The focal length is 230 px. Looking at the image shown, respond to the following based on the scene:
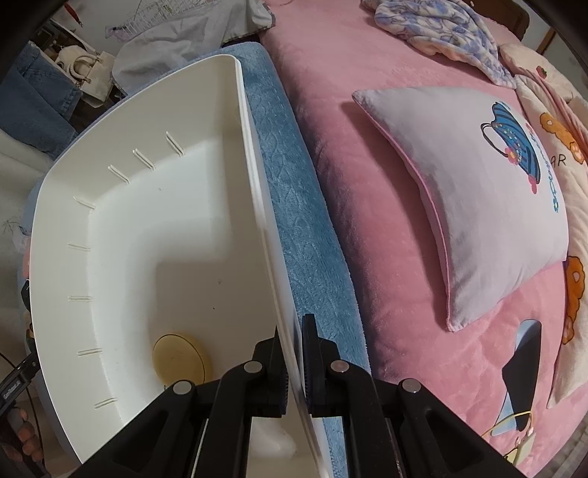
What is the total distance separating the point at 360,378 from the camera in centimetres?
6.6

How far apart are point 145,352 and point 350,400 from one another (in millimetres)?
195

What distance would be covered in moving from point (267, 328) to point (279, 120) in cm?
18.3

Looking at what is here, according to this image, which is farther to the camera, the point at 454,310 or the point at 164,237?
the point at 454,310

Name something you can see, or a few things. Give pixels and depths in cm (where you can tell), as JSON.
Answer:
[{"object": "lilac pillow", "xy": [491, 195]}, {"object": "yellow disc", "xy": [179, 356], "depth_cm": 14.2}, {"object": "pink bedspread", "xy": [364, 121], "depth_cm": 33.9}, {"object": "white plastic bin", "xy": [143, 236], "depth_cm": 18.5}]

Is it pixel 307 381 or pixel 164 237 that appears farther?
pixel 164 237

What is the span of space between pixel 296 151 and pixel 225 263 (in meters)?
0.111

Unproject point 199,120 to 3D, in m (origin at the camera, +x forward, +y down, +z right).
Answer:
(0.171, -0.106, -0.082)

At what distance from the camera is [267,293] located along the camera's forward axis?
0.536ft

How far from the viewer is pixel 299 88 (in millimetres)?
385

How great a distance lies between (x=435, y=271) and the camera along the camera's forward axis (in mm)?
283

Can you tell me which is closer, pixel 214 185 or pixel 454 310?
pixel 214 185

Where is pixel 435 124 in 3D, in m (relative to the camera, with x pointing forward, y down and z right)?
(0.235, -0.156, 0.183)

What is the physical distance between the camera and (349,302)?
16.2 centimetres

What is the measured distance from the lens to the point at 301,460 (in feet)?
0.408

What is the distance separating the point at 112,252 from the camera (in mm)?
187

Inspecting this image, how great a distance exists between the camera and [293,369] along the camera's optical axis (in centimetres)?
7.5

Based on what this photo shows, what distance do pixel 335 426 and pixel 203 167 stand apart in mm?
249
